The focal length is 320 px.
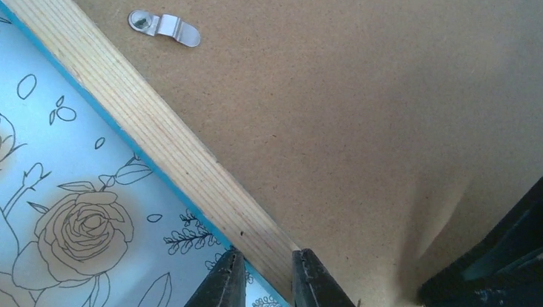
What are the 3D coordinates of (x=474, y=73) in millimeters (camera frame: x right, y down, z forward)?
(107, -42, 171)

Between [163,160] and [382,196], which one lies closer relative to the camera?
[163,160]

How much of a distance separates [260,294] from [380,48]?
12.1cm

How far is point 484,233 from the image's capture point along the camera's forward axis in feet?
0.50

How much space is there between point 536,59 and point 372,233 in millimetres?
147

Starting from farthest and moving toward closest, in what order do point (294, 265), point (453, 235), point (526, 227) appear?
point (453, 235), point (526, 227), point (294, 265)

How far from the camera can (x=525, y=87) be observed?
178 mm

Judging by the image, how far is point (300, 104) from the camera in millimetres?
131

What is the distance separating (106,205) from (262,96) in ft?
0.22

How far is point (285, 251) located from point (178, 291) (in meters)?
0.04

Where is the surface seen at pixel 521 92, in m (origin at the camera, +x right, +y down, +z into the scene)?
(0.136, -0.033, 0.177)

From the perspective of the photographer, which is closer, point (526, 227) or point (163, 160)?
point (163, 160)

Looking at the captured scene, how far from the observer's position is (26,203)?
92 mm

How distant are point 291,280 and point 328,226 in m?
0.03

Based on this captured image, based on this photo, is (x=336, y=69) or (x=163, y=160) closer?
(x=163, y=160)

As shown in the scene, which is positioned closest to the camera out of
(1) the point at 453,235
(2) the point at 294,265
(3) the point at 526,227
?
(2) the point at 294,265

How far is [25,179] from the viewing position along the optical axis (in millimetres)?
92

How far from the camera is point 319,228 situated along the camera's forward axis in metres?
0.12

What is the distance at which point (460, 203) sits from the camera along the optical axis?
0.504 ft

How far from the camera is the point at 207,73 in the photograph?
11.6cm

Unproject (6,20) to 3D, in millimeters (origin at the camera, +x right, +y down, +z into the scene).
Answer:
(-84, -42, 97)

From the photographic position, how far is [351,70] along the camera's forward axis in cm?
14.5

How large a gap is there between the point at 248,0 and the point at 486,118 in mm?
134
